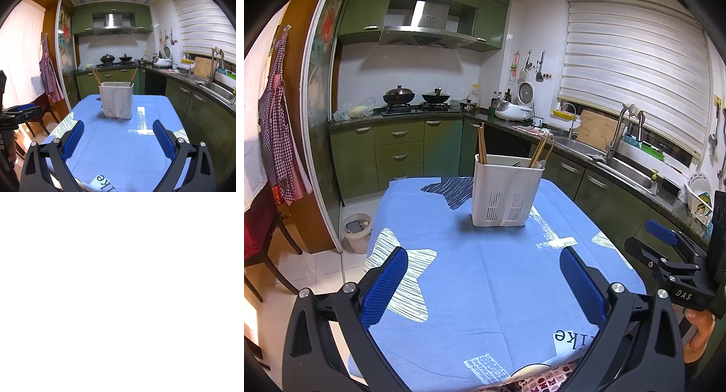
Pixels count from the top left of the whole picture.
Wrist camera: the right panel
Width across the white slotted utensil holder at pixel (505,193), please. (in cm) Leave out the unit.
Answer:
13.9
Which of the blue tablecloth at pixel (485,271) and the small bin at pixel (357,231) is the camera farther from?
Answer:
small bin
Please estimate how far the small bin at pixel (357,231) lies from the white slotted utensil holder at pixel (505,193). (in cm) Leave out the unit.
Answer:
111.5
